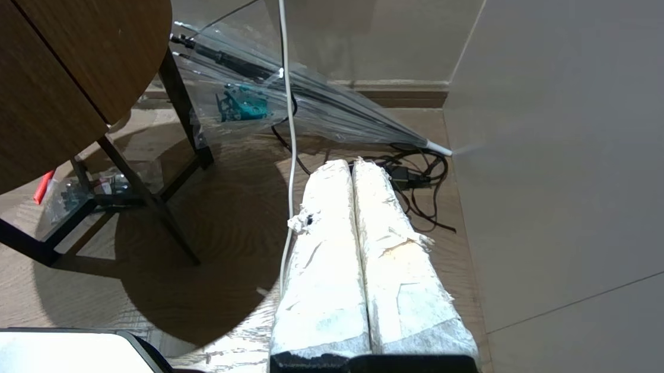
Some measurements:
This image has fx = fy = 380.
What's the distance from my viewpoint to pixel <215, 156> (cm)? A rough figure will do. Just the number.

83

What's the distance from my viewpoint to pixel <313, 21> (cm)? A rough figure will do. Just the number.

70

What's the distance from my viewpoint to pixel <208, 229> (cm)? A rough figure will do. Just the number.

75

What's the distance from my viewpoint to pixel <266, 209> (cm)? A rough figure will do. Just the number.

78

